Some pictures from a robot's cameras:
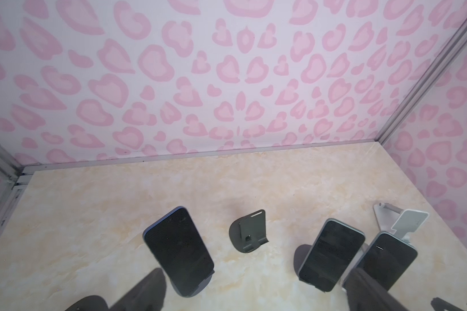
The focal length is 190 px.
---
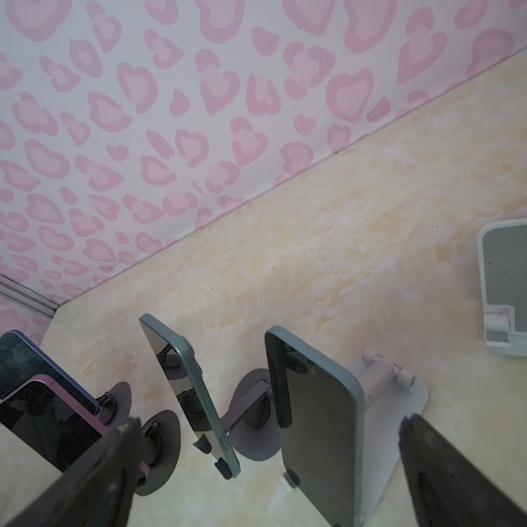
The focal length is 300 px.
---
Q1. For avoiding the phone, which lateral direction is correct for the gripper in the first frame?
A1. Left.

